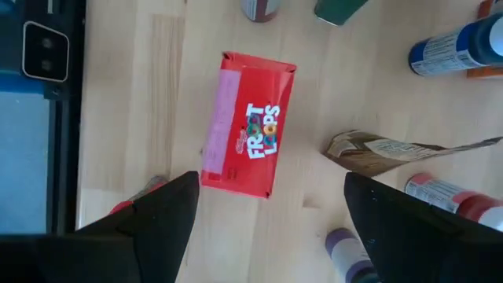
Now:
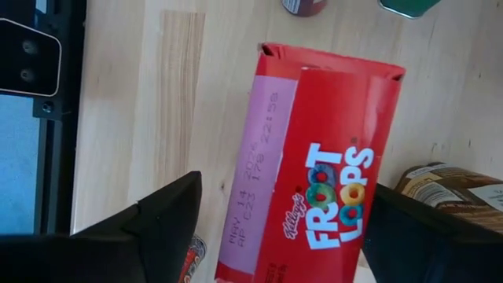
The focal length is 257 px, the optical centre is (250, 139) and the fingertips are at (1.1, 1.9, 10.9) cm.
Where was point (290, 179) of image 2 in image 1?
[238, 122]
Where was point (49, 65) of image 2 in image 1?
[61, 57]
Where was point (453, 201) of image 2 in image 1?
[351, 149]
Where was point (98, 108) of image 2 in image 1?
[99, 91]
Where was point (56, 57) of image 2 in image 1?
[66, 50]
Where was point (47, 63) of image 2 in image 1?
[59, 55]
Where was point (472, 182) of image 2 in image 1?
[368, 139]
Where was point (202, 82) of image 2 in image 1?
[183, 70]
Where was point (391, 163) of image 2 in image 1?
[325, 131]
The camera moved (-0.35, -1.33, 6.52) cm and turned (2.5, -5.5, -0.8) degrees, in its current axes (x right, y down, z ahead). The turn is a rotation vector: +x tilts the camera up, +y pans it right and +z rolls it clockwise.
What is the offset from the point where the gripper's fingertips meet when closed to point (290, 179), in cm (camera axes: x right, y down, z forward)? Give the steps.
Match in image 1: (238, 122)
Lens distortion: small
Without the rotation = (238, 122) rotated by (-2.5, 5.5, 0.8) degrees = (263, 133)
Shift in y = 133 - 179 = -46 px
Pixels from centre = 133 - 139 = -6 px
Depth = (focal length · move down - pixels from centre · move ahead) / shift = (257 · (-1.33) - (-6) · 6.52) / (-46) = (-341.81 - (-39.12)) / (-46) = -302.69 / (-46) = 6.6 cm
Right of the camera = (x - centre x) · depth / focal length = (290 - 250) · 6.6 / 257 = 1.0 cm
Down from the camera = (y - centre y) · depth / focal length = (179 - 139) · 6.6 / 257 = 1.0 cm
From the fingertips = (right, down, depth) - fingertips = (1.0, 1.0, 6.6) - (1.1, 1.9, 10.9) = (-0.1, -0.9, -4.3) cm
Would closing now pinch that exact spot? no
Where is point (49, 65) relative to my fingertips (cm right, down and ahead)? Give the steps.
Match in image 1: (61, 57)
Lens distortion: small
Without the rotation = (61, 57) rotated by (-2.5, 5.5, 0.8) degrees = (100, 72)
Shift in x = 100 - 49 = 51 px
Pixels from centre = 100 - 250 = -150 px
Depth = (focal length · move right - pixels from centre · move ahead) / shift = (257 · (-0.35) - (-150) · 6.52) / 51 = (-89.95 - (-978)) / 51 = 888.05 / 51 = 17.4 cm
Right of the camera ≈ -13.8 cm
Down from the camera ≈ -5.1 cm
From the fingertips = (right, down, depth) - fingertips = (-13.8, -5.1, 17.4) - (1.1, 1.9, 10.9) = (-14.9, -7.0, 6.5) cm
Would closing now pinch that exact spot? no
